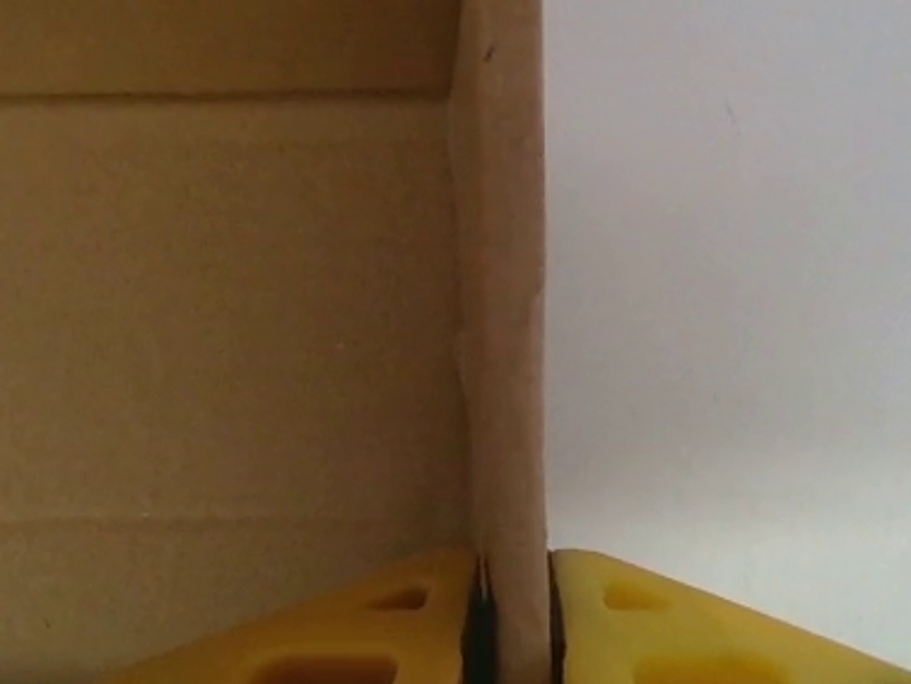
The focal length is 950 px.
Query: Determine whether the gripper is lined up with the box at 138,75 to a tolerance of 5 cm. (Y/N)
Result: N
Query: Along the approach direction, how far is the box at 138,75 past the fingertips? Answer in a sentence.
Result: The box at 138,75 lies ahead of the gripper tips, along the gripper axis, by 4.9 cm.
